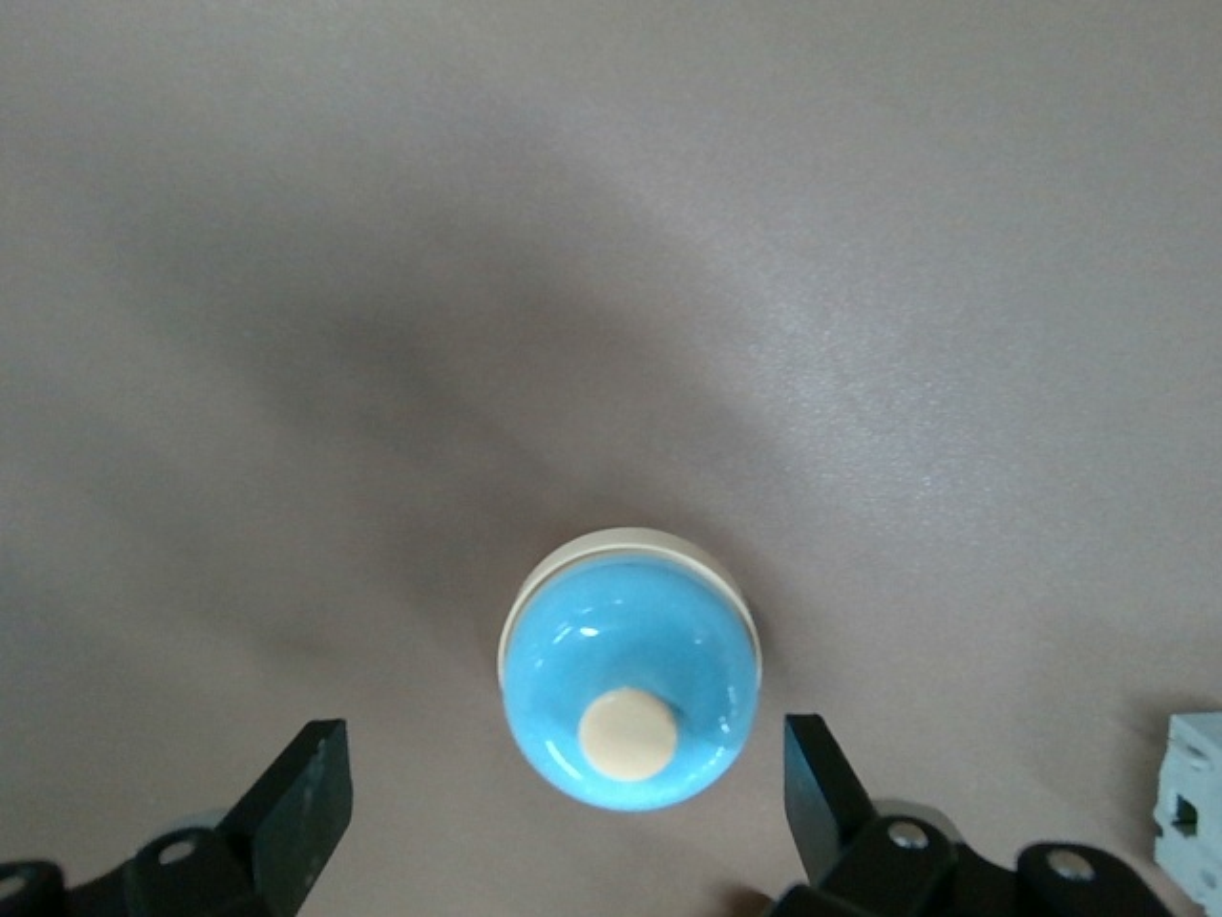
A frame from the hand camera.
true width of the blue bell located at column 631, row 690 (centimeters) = 5.7
